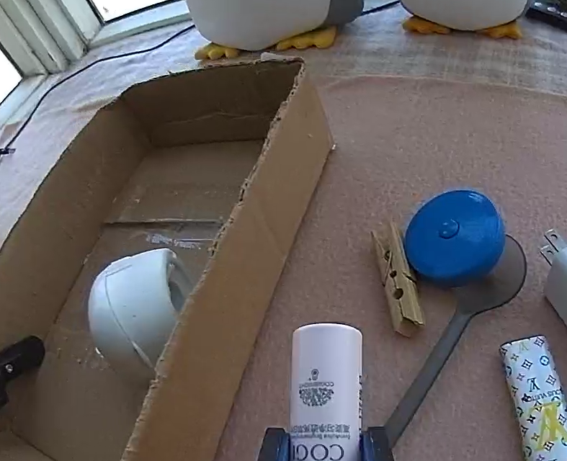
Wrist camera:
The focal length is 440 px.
Which is at less depth: the surface at x=442, y=66 or the surface at x=451, y=289?
That's the surface at x=451, y=289.

Check if the surface at x=439, y=352 is closer to camera than the surface at x=116, y=17.
Yes

Is the surface at x=350, y=420 further away from the camera than the surface at x=495, y=292?
No

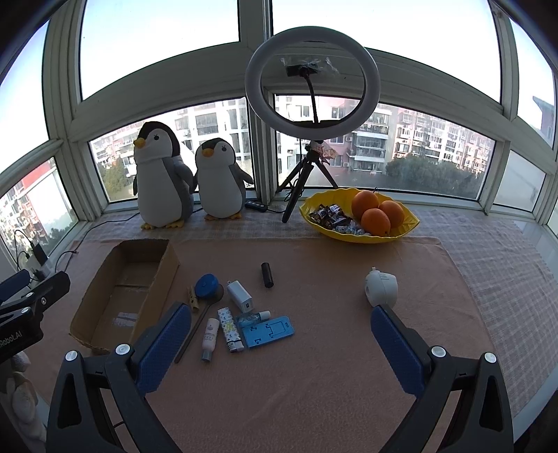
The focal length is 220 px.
Which is at less depth: the surface at x=208, y=235 or the surface at x=396, y=194?
That's the surface at x=208, y=235.

Check if the surface at x=178, y=127 is closer to camera than the surface at x=410, y=382.
No

